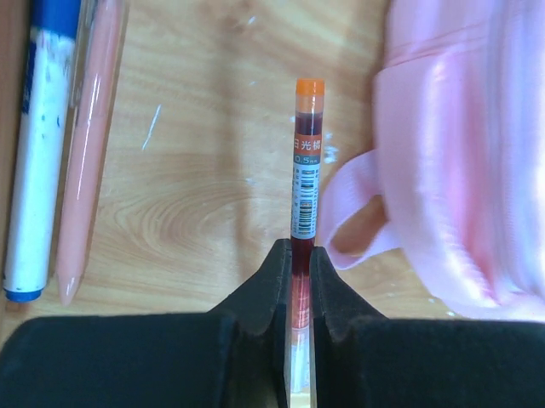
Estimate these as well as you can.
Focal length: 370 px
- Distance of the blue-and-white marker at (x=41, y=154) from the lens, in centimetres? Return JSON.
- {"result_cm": 15.5}
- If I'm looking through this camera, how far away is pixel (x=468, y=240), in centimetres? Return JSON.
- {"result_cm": 16.3}
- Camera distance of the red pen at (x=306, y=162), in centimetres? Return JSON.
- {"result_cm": 12.5}
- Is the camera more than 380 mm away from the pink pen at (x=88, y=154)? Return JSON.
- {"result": false}
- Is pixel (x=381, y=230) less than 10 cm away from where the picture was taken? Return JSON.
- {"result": false}
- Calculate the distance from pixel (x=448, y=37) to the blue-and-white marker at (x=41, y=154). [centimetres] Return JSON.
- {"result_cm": 17.3}
